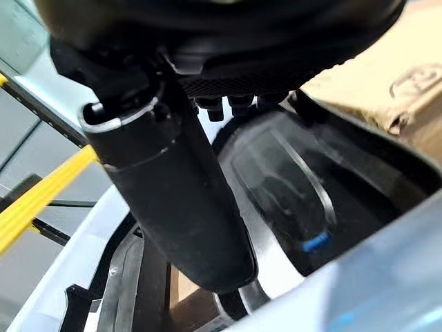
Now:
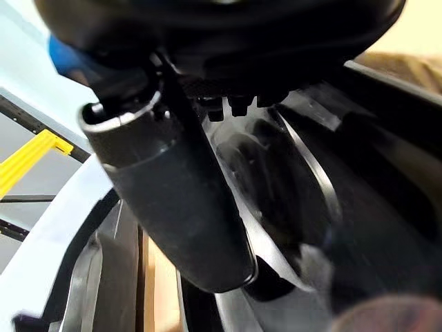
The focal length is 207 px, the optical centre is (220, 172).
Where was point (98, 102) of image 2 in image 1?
on the gripper
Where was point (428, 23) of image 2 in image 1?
[381, 81]
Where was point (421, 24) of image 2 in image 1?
[377, 82]
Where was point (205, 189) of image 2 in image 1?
on the gripper
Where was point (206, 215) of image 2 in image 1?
on the gripper
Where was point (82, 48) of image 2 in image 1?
on the gripper
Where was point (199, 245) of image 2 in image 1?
on the gripper
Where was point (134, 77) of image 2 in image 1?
on the gripper
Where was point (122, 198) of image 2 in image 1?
on the gripper
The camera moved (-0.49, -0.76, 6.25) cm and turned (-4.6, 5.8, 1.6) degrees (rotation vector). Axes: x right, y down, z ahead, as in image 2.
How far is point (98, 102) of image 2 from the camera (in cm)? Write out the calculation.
Same point in image 1: it moves with the camera, so can't triangulate
Depth ≈ 5.5 cm
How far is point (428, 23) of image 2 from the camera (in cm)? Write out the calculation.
Same point in image 1: (381, 81)
Lens distortion: too large to triangulate
Depth ≈ 11.2 cm
